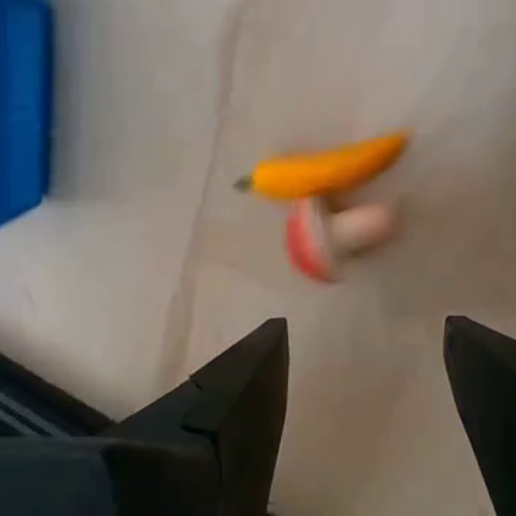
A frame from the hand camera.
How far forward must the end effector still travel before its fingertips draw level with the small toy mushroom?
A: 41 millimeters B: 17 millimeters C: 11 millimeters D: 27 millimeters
A: 41 millimeters
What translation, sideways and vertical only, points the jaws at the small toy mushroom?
8 millimeters left; 14 millimeters up
